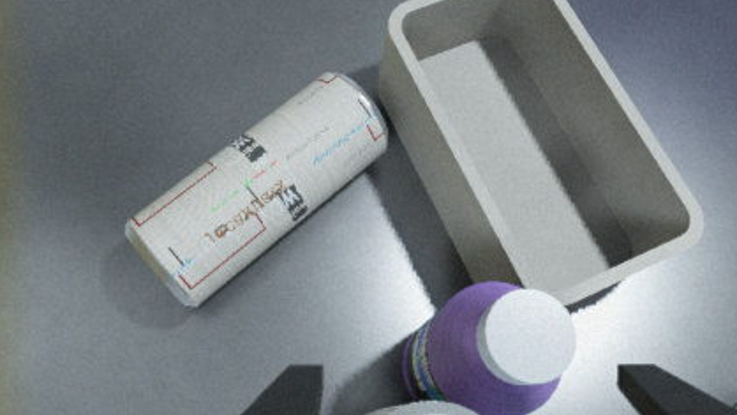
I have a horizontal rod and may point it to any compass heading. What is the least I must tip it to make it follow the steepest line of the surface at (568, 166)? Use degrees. 0°
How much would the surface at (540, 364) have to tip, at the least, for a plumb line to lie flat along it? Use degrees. 90°
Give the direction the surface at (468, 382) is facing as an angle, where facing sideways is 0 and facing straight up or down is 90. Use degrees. 26°
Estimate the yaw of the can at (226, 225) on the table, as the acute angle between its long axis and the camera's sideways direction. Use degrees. 42°
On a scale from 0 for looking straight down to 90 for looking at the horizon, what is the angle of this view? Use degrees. 19°
